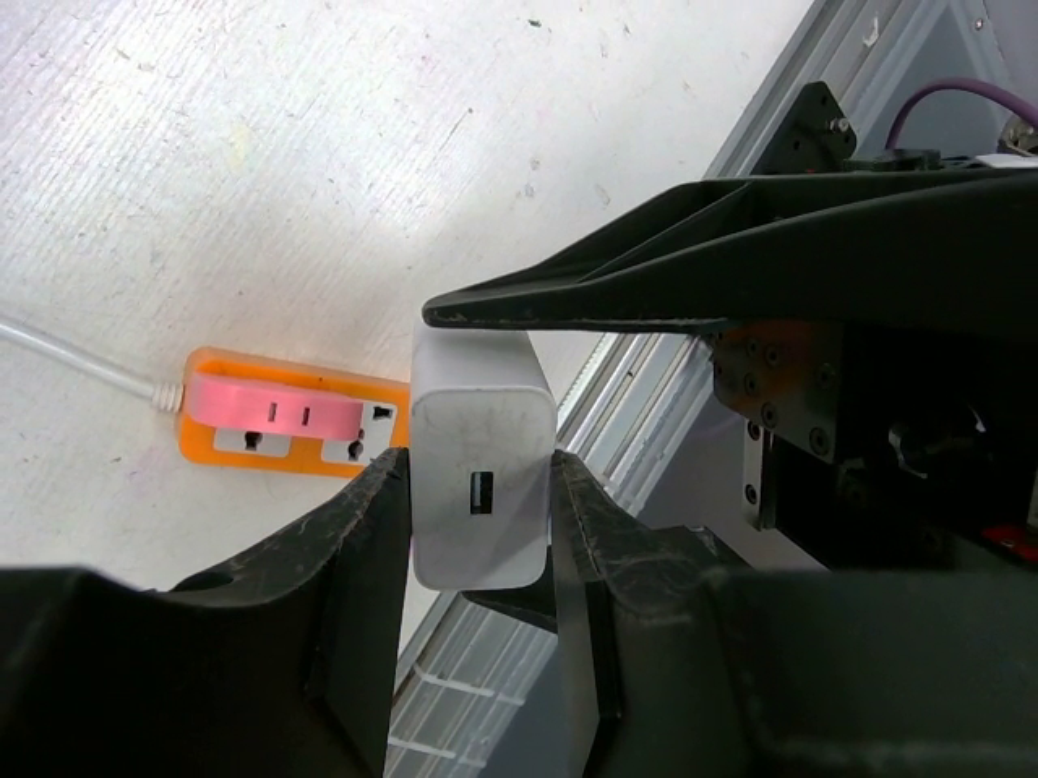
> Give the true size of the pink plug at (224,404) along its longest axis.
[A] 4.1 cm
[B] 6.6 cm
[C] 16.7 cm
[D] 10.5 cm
B
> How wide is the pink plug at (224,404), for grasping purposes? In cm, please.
1.9 cm
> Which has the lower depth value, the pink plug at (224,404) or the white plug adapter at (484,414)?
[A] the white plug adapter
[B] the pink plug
A
